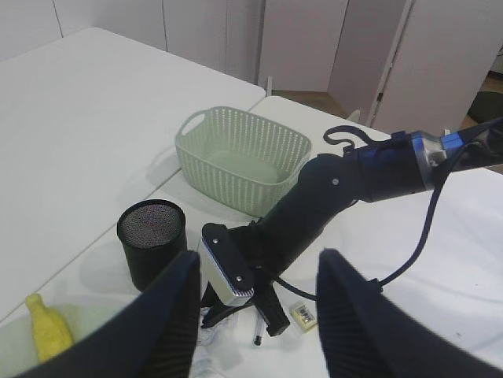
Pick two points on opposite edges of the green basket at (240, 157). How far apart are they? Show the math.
Real size: about 17.2 cm
Opposite edges: (219, 202), (256, 115)
Size in the image = sqrt((256 - 219)^2 + (202 - 115)^2) = 95 px
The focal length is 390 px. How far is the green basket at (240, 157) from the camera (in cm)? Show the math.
Distance from the camera = focal length * real size / size in the image = 390 * 17.2 / 95 = 70.6 cm
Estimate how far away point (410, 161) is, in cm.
38.3
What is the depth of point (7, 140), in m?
0.735
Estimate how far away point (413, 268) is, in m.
0.582
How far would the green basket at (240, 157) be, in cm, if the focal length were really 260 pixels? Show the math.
Distance from the camera = focal length * real size / size in the image = 260 * 17.2 / 95 = 47.1 cm
